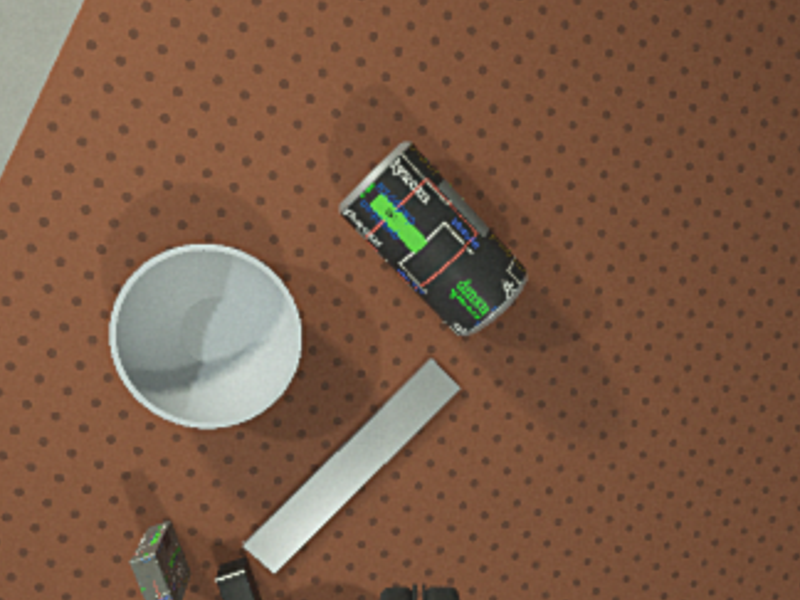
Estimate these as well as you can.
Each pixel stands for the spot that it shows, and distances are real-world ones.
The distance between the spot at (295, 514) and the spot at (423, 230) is 22.5 centimetres.
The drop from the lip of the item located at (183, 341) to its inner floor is 4.6 centimetres.
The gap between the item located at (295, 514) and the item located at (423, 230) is 2.9 centimetres.
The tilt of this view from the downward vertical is 9°.
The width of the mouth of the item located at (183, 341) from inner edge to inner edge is 10.9 centimetres.
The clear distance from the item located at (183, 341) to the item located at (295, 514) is 7.1 centimetres.
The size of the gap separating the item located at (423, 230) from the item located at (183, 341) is 5.9 centimetres.
